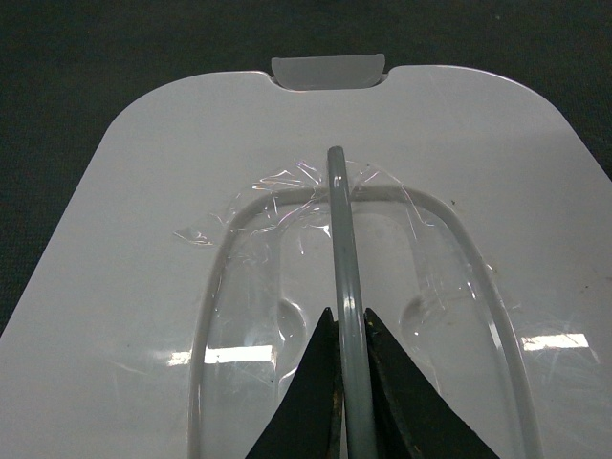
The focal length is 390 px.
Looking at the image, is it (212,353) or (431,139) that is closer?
(212,353)

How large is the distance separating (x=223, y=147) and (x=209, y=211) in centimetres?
4.4

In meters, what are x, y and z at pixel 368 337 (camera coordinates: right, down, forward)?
(0.012, 0.022, 0.083)

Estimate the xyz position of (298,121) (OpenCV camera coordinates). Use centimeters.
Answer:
(-0.7, -5.6, 18.8)

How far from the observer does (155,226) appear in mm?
145

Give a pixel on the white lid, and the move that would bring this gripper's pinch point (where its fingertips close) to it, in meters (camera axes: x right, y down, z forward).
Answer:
(124,287), offset (-0.074, -0.005, 0.033)

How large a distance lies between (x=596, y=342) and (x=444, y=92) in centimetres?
14.2

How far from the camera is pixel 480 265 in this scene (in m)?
0.136

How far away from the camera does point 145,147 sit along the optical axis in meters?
0.183

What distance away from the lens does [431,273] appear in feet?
0.443

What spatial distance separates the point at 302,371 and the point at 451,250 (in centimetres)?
8.9

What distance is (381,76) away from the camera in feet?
0.715

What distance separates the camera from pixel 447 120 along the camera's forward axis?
0.617 ft

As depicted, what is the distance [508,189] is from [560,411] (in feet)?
0.289

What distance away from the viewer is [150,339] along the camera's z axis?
121 mm

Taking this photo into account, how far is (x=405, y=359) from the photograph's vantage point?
0.249 ft

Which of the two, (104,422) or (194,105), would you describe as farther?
(194,105)

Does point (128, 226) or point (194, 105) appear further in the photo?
point (194, 105)
